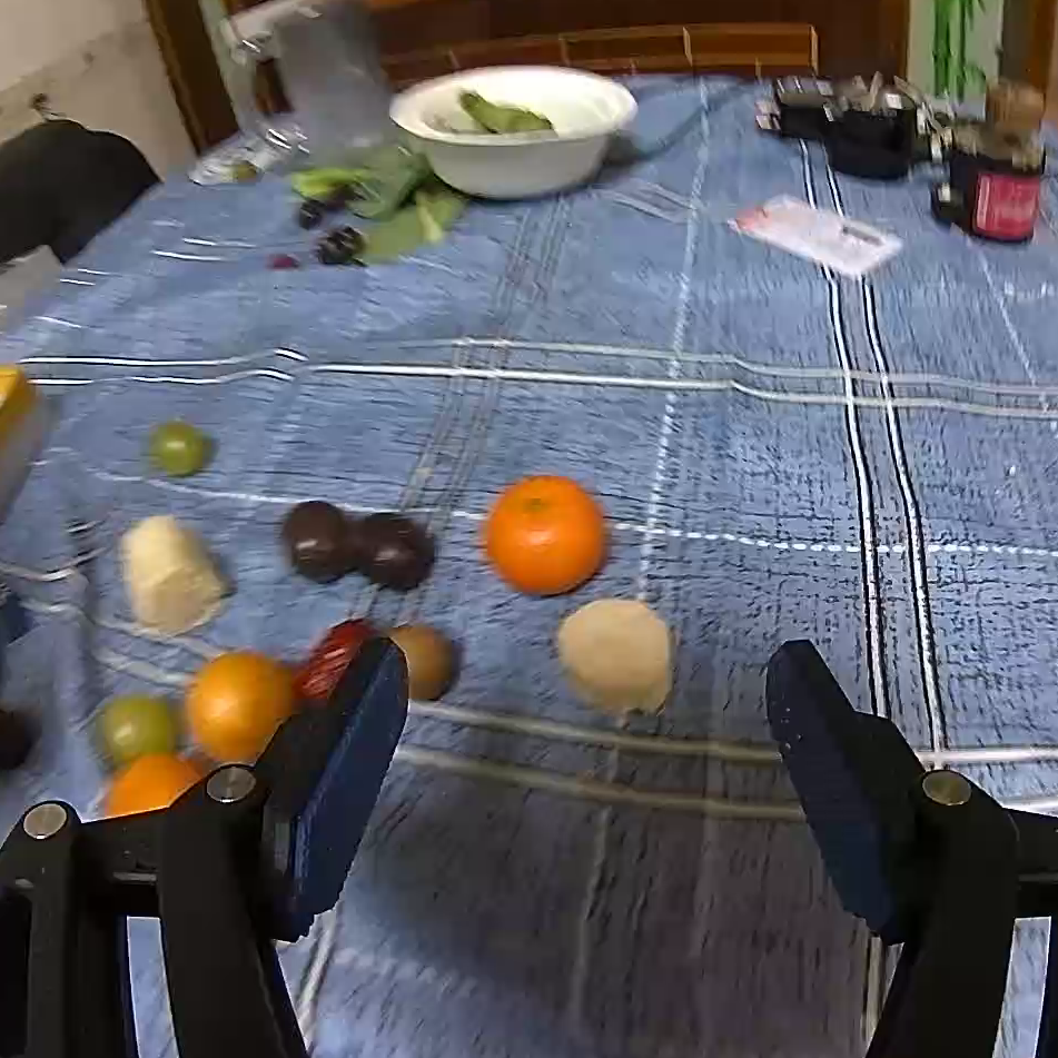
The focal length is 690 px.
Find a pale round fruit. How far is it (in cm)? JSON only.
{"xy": [618, 654], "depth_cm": 17.0}
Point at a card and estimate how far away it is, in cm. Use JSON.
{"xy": [818, 235], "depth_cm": 33.6}
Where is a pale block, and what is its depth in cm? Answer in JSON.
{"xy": [172, 576], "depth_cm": 18.8}
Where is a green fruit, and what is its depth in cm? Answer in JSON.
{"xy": [180, 446], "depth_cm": 25.6}
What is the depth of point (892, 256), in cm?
31.3
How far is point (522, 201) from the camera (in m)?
0.39
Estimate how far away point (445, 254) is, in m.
0.35
